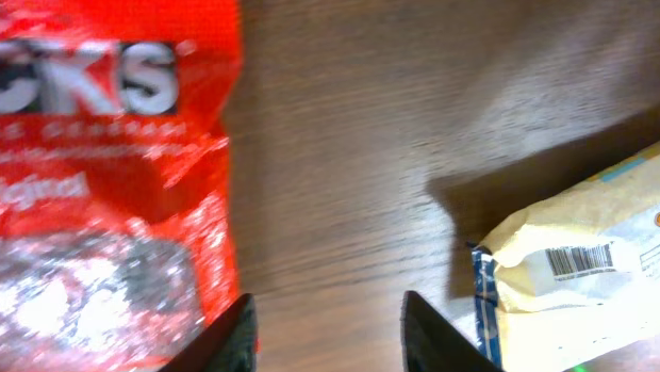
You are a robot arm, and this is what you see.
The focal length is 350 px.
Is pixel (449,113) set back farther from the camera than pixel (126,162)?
yes
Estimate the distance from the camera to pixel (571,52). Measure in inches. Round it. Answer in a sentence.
In camera coordinates, pixel (571,52) has a depth of 5 in.
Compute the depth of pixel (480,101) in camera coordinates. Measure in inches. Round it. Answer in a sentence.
The camera sees pixel (480,101) at a depth of 6 in.
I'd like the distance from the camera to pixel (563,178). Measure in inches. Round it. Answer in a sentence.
The depth at pixel (563,178) is 7 in.
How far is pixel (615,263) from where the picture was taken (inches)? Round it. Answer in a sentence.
In this image, the depth of pixel (615,263) is roughly 6 in.
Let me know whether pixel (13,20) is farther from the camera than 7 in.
no
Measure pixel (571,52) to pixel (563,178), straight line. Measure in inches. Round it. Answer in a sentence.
The estimated distance from pixel (563,178) to pixel (571,52) is 3 in.
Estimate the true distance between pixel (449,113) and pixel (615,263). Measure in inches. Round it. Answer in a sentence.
Taking depth into account, pixel (449,113) and pixel (615,263) are 4 in apart.
